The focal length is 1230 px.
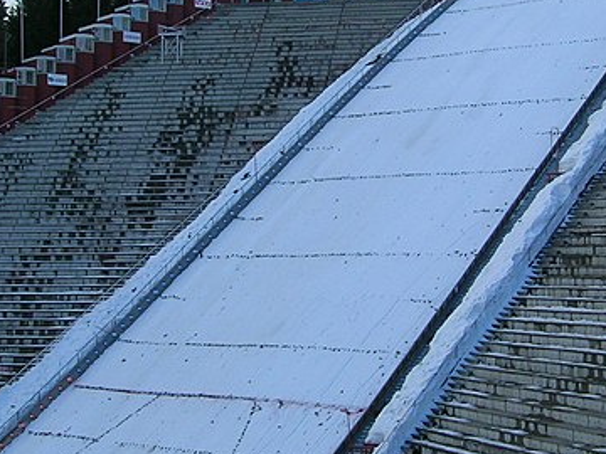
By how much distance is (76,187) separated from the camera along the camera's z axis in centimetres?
3167

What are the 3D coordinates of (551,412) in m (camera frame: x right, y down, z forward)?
(3.34, 2.49, 16.49)

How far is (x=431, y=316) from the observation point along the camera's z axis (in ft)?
65.2

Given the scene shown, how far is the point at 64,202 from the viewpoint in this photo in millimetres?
31062

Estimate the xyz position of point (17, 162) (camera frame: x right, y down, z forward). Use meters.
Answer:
(-7.80, -1.79, 34.04)

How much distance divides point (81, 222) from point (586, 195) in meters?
13.1

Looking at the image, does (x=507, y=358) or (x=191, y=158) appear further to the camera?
(x=191, y=158)

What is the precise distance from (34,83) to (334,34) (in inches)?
368

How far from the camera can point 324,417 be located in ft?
60.7

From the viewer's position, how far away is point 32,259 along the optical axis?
28.8m

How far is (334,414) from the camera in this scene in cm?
1848

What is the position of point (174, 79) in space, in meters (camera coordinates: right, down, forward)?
(-3.89, -4.46, 37.20)

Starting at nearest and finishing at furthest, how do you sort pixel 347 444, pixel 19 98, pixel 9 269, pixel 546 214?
pixel 347 444 → pixel 546 214 → pixel 9 269 → pixel 19 98

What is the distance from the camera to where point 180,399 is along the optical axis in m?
20.6

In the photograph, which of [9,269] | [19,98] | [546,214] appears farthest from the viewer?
[19,98]

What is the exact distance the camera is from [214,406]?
65.3ft

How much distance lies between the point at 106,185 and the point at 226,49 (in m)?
9.14

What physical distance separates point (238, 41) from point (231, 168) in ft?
32.3

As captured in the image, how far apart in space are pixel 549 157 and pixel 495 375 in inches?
279

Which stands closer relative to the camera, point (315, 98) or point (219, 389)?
point (219, 389)

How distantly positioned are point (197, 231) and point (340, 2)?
57.0 ft

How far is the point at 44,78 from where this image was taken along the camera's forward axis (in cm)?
3800
